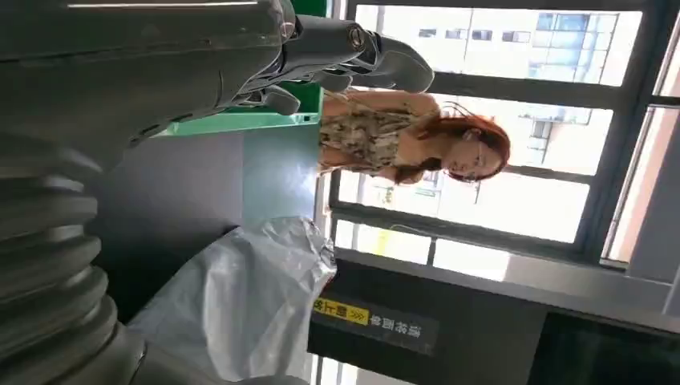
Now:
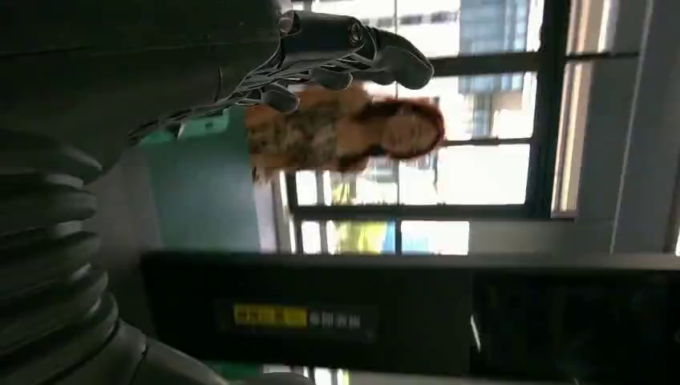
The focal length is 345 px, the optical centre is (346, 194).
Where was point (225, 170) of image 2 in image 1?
[298, 159]
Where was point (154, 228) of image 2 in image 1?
[236, 204]
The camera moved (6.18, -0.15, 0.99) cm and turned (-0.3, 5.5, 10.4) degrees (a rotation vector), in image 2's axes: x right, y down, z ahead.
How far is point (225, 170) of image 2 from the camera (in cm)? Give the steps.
Same point in image 1: (298, 159)
Lens distortion: small
With the camera's turn undone = (298, 159) rotated by (0.3, -5.5, -10.4) degrees = (258, 169)
Shift in x = 258 − 225 = 33 px
Pixels from centre = 258 − 346 = -88 px
Depth = (focal length × move right − pixels from centre × move ahead) / shift = (345 × 6.18 − (-88) × 0.99) / 33 = (2132.1 − (-87.12)) / 33 = 2219.22 / 33 = 67.2 cm
